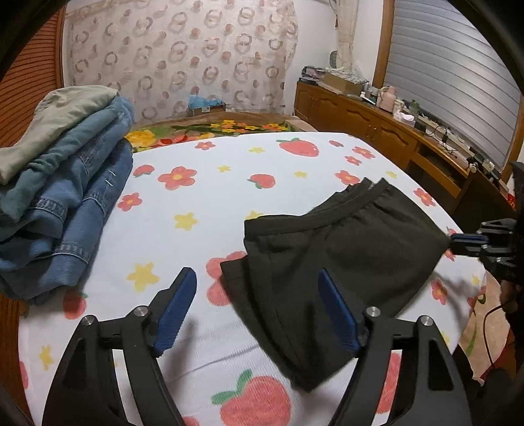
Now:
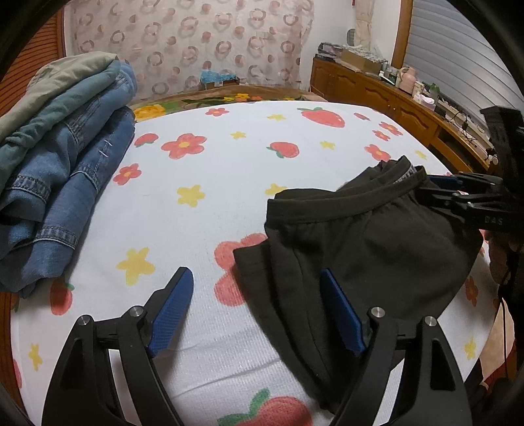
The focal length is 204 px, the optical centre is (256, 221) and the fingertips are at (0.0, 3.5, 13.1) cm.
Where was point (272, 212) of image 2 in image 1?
[248, 228]
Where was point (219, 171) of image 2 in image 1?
[208, 201]
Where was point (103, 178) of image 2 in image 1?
[109, 204]
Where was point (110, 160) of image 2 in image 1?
[114, 188]
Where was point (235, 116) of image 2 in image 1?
[221, 150]
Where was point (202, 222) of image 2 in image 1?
[196, 243]
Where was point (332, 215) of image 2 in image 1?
[297, 227]
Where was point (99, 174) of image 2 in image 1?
[106, 200]
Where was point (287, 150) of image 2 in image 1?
[264, 181]
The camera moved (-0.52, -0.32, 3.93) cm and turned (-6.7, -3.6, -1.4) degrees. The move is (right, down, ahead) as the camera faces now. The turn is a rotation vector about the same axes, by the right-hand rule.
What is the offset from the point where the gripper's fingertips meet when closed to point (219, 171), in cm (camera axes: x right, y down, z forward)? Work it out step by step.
Same point in image 1: (208, 201)
Lens distortion: small
With the camera's turn undone = (208, 201) rotated by (6.7, 3.6, 1.4) degrees = (221, 176)
Disparity in y = 176 − 171 = 5 px, too small to triangulate
Estimated depth ≈ 18.0 cm
Right of the camera ≈ -3.4 cm
Down from the camera ≈ -4.5 cm
From the fingertips = (right, down, depth) − fingertips = (-3.4, -4.5, 18.0) − (0.0, 3.5, 13.1) = (-3.4, -8.0, 4.9) cm
Would the fingertips close on that exact spot? no
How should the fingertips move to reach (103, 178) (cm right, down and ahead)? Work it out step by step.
Same point in image 1: (109, 204)
Lens distortion: too large to triangulate
Estimated depth ≈ 15.5 cm
Right of the camera ≈ -15.0 cm
Down from the camera ≈ -4.2 cm
From the fingertips = (right, down, depth) − fingertips = (-15.0, -4.2, 15.5) − (0.0, 3.5, 13.1) = (-15.0, -7.7, 2.4) cm
Would the fingertips close on that exact spot? no
